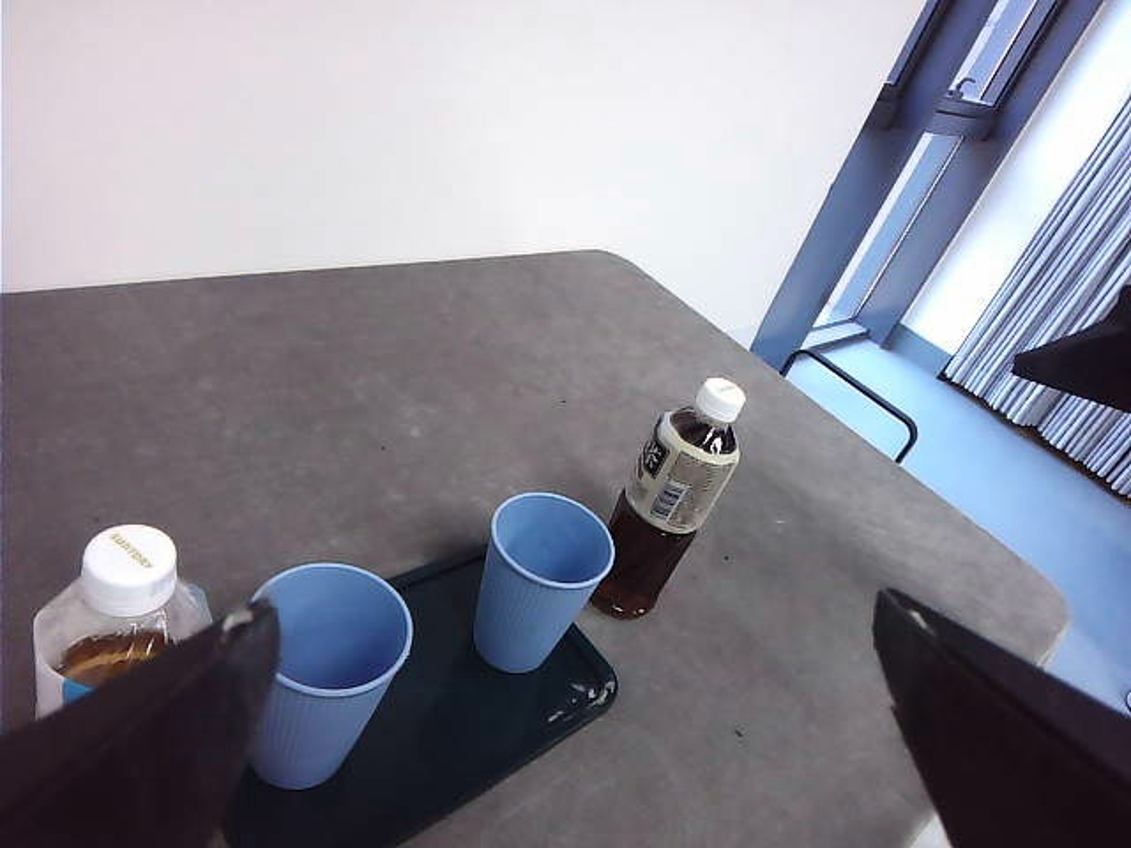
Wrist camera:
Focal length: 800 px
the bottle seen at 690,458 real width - 6 centimetres
